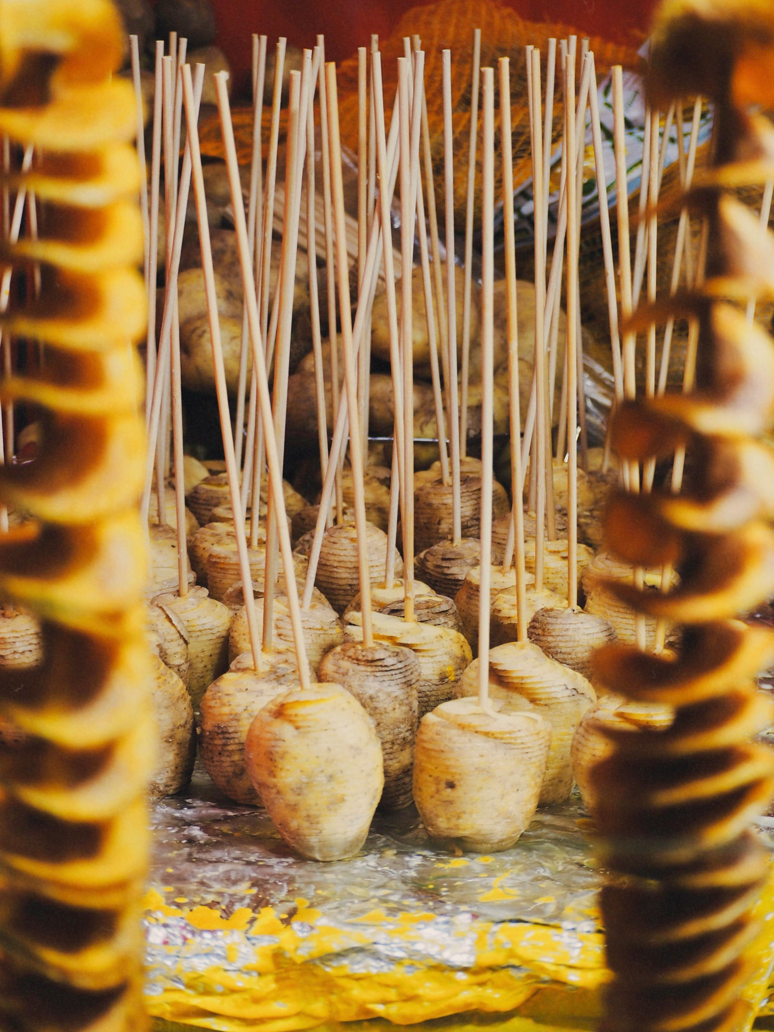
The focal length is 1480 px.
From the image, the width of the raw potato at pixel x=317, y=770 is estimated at 6cm.
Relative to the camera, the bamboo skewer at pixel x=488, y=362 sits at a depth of 65cm.
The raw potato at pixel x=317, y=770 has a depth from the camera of 71cm.
